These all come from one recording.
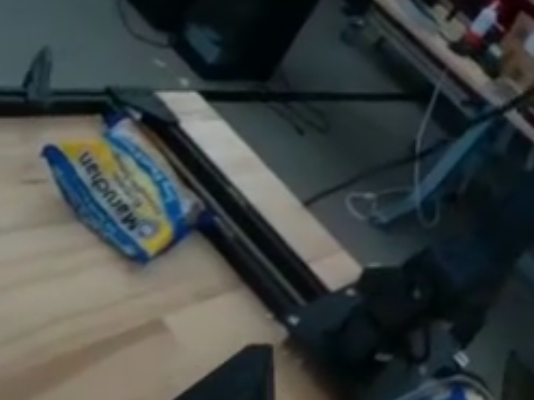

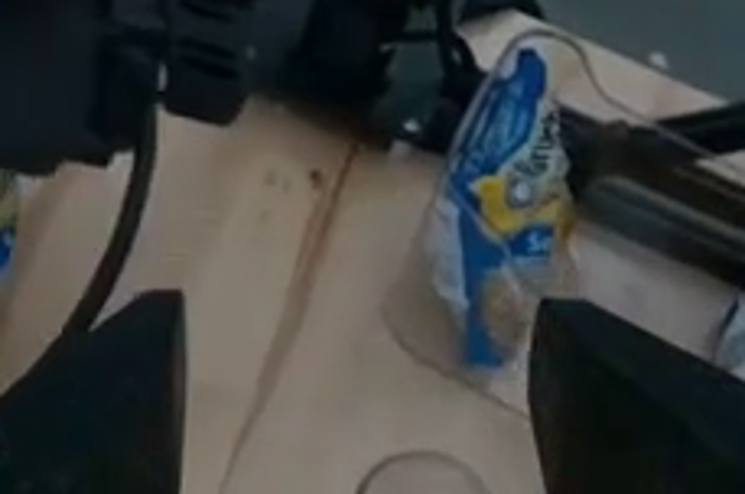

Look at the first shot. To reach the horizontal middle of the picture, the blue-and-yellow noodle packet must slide right.
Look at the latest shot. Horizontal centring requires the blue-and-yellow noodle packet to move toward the left.
